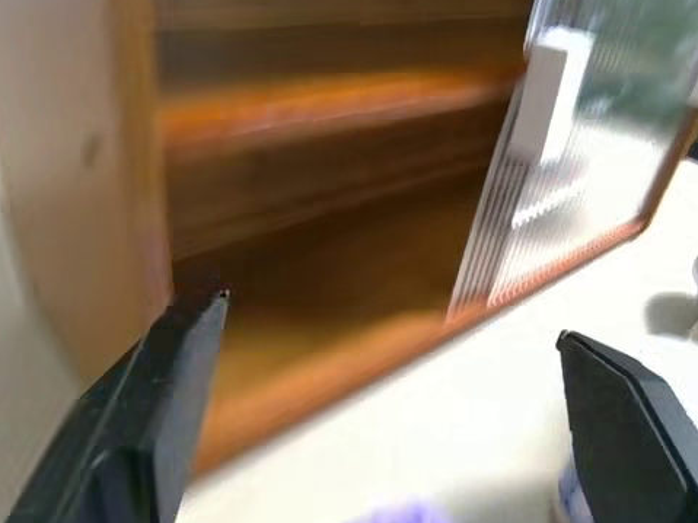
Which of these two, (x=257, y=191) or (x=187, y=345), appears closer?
(x=187, y=345)

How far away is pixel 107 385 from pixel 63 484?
0.015m

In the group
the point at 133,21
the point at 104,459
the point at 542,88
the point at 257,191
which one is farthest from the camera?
the point at 257,191

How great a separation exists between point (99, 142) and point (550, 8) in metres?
0.177

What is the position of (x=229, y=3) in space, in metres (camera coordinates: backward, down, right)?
(-0.289, -0.128, -0.059)

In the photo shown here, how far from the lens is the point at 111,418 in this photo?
7.1 cm

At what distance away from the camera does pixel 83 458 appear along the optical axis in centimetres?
6.6

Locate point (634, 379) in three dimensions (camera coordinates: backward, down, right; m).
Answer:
(-0.087, 0.018, 0.044)

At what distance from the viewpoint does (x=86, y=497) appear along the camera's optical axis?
0.063 meters

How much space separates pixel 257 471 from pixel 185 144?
16.1 centimetres

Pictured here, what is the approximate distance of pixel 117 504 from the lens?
0.224ft

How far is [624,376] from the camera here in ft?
0.288

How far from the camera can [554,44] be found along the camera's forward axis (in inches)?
9.16

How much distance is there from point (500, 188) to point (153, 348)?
0.735 ft

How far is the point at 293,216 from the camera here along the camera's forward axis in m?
0.407

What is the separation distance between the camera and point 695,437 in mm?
76

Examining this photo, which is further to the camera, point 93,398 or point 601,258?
point 601,258

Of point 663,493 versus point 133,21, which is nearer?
point 663,493

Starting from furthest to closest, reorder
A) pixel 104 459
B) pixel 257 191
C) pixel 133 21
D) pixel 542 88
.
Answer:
pixel 257 191, pixel 542 88, pixel 133 21, pixel 104 459

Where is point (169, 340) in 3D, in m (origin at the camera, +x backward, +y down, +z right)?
(-0.086, 0.012, -0.027)

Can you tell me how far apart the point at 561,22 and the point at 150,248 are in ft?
0.617

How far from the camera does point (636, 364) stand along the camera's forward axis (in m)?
0.091
